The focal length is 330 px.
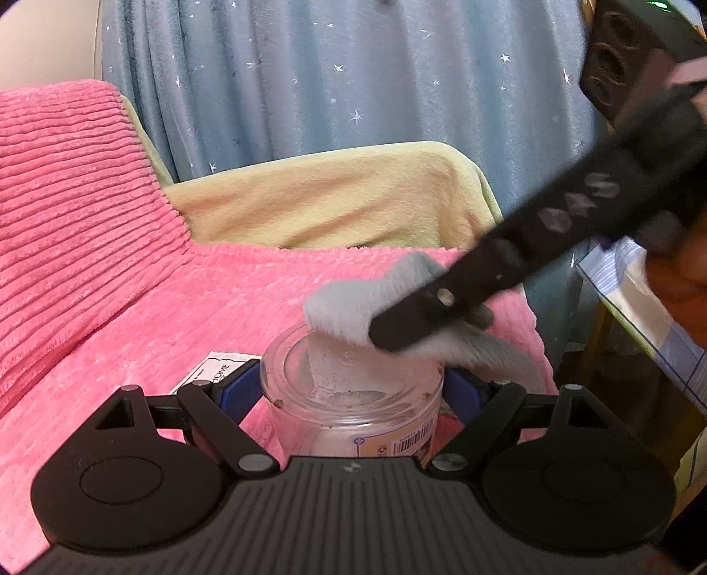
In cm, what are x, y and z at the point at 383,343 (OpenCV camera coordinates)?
(1.2, 2.2, 13.2)

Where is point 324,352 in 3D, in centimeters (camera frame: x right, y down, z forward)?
(-1.3, 2.7, 13.6)

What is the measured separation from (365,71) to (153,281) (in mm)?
551

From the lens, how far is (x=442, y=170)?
45.2cm

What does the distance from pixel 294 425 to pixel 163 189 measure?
2.078 feet

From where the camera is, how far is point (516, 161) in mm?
573

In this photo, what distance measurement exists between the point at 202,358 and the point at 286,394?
0.696 ft

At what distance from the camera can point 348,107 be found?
1.938ft

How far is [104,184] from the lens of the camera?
411mm

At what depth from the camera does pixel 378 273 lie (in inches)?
16.36

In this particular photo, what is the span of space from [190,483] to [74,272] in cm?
46.1

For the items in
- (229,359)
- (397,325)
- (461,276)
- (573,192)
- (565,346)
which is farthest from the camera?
(565,346)

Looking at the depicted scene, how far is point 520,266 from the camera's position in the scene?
8.5 centimetres

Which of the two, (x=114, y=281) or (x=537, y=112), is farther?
(x=537, y=112)

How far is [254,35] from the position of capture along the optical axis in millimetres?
536

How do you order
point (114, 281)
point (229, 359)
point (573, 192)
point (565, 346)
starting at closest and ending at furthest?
point (573, 192) → point (229, 359) → point (114, 281) → point (565, 346)

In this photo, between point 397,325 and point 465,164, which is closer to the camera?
point 397,325

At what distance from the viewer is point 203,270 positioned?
1.714 ft

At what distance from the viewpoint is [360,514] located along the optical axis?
4.7 centimetres

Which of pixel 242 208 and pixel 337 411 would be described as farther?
pixel 242 208

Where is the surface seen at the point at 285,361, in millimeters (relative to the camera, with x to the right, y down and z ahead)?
(-29, 30, 133)

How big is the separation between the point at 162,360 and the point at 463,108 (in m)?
0.631

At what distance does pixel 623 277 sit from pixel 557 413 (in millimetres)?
490
